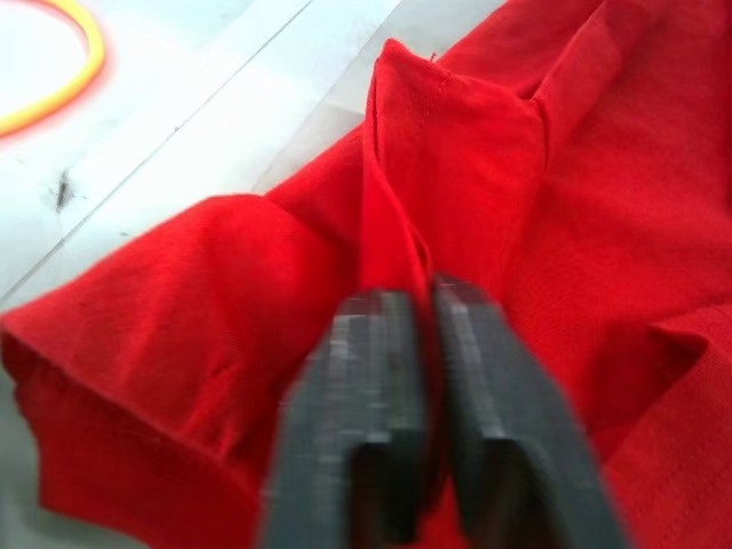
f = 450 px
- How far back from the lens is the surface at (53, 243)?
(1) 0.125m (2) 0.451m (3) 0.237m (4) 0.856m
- 1
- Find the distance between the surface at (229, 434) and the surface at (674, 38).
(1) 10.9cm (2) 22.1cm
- 2
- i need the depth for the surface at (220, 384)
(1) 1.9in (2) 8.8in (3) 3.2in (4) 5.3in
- 3
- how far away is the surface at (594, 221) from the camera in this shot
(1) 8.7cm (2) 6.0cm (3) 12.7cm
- 3
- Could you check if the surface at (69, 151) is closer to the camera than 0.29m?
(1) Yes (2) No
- 1
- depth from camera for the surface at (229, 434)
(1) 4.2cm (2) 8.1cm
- 2
